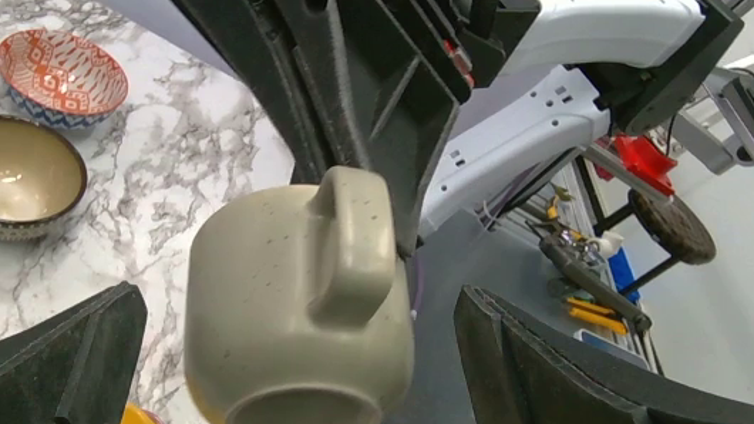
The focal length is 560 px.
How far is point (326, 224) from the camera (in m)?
0.137
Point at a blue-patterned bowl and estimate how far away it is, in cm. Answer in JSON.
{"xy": [60, 77], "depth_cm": 58.2}
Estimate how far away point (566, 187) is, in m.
1.122
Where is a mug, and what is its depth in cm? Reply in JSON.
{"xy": [298, 340], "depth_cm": 12.5}
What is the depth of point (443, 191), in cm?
50.3
